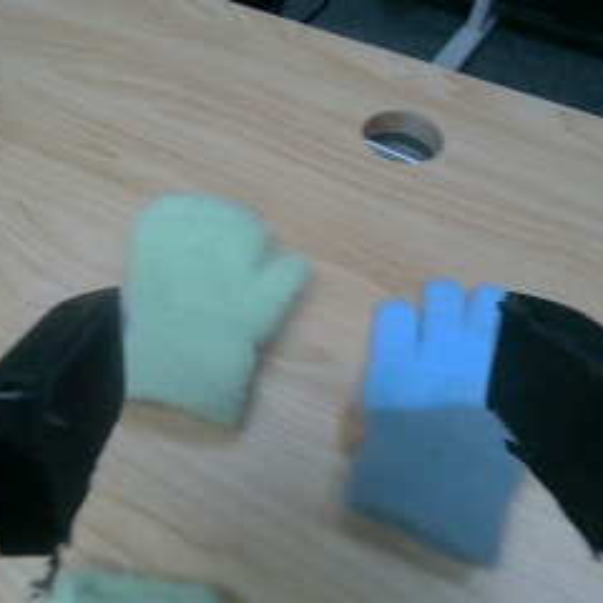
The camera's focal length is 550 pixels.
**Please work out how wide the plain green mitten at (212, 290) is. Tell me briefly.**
Probably around 7.0 cm.

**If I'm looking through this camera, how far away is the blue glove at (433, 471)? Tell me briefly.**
The blue glove at (433, 471) sits about 20.2 cm away.

